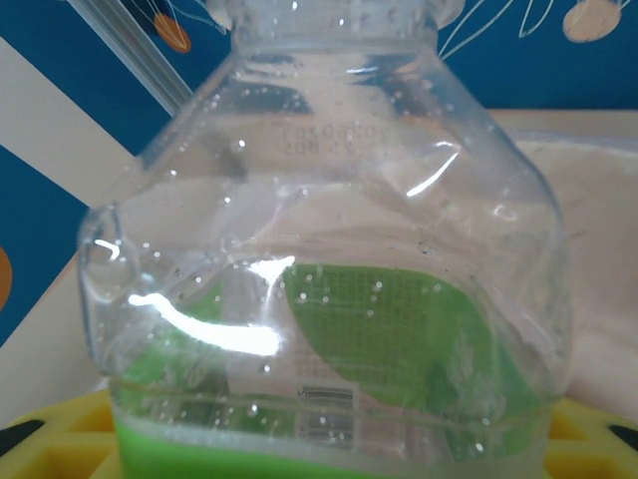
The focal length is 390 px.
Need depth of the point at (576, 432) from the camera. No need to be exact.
6 cm
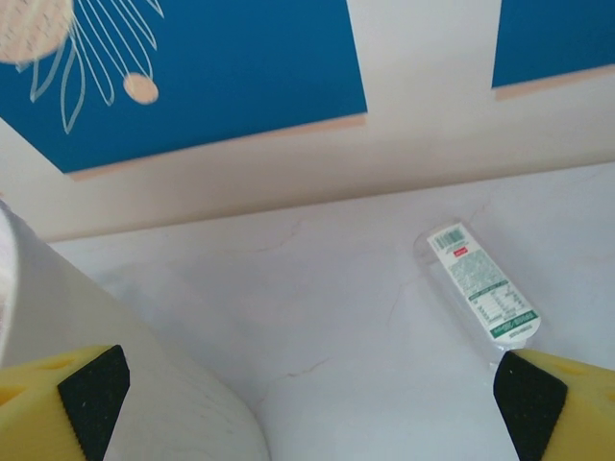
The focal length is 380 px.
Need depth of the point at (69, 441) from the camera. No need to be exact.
7 cm
